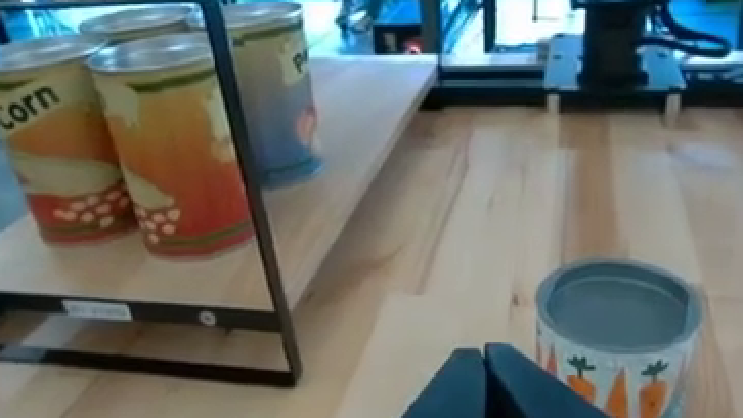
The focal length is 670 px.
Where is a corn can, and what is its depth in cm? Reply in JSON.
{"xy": [154, 74], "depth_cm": 29.6}
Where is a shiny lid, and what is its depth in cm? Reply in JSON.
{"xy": [46, 50], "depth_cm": 33.6}
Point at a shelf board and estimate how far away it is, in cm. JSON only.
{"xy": [367, 89], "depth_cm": 57.3}
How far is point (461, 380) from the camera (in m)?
0.090
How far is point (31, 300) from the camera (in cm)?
32.8
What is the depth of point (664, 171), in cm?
49.7
